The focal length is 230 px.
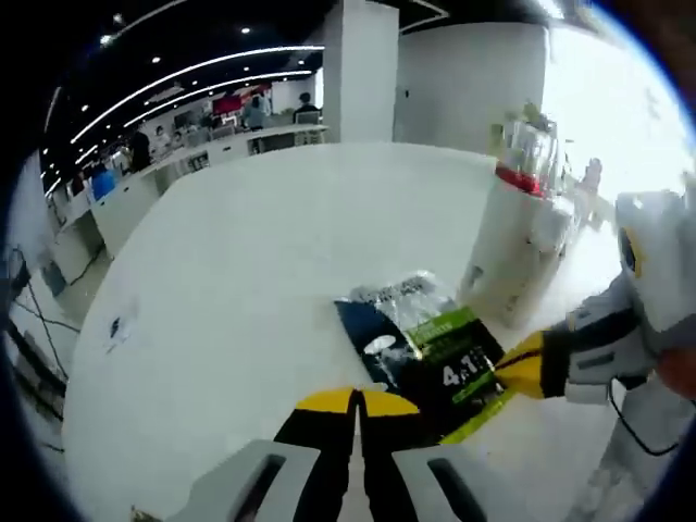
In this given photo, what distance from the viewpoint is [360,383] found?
0.154 m

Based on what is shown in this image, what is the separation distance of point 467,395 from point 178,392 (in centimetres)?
22.6

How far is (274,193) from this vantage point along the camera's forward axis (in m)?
0.408

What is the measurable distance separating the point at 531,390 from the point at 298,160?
0.743m

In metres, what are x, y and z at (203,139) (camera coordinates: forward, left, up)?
(2.772, 2.736, 2.512)

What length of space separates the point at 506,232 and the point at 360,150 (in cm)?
73.5

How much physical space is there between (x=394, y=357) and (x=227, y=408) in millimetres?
132

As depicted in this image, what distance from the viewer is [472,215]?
0.364m

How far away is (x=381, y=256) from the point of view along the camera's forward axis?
10.31 inches

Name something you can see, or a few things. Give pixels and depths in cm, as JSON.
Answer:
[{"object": "white table", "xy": [218, 283], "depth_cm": 22.1}, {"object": "flat packet", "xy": [424, 348], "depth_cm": 16.9}]

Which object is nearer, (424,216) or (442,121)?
(424,216)

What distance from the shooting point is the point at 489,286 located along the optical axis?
0.609 feet

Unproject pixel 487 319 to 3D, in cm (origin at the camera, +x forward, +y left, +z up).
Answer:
(19.9, -12.6, -3.6)

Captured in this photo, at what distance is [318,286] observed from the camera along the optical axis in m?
0.224

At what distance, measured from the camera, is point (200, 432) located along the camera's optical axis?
110mm

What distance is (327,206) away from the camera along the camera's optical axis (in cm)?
35.8

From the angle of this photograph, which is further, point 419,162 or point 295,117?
point 295,117

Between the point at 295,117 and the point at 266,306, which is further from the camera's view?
the point at 295,117
